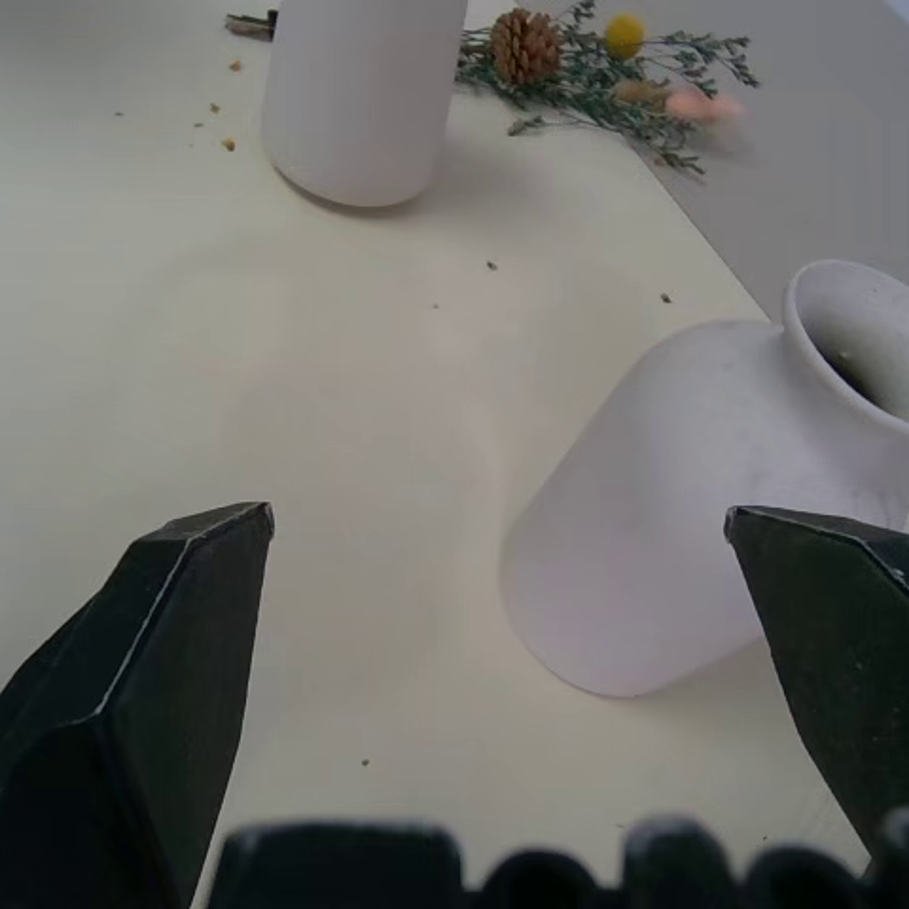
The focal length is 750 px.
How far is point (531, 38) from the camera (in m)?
0.392
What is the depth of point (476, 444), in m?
0.309
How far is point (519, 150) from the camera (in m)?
0.417
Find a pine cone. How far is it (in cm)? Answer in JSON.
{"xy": [525, 42], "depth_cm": 39.2}
